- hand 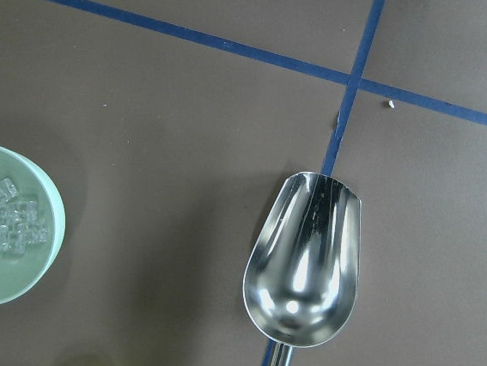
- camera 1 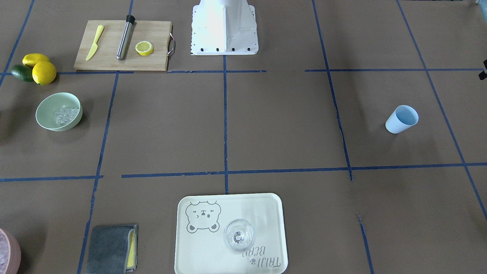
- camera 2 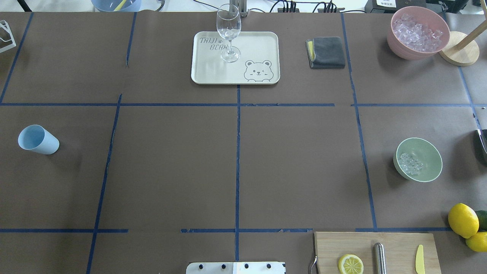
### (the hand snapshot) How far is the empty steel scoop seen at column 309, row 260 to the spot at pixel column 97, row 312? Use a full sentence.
Taking depth into account, the empty steel scoop seen at column 309, row 260 and the spot at pixel column 97, row 312 are 8.2 inches apart.

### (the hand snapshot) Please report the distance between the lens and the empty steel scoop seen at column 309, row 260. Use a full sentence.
Relative to the camera, the empty steel scoop seen at column 309, row 260 sits at a depth of 14.1 inches.

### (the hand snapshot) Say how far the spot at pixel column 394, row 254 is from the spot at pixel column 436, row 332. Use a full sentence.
Going straight from the spot at pixel column 394, row 254 to the spot at pixel column 436, row 332 covers 3.4 inches.

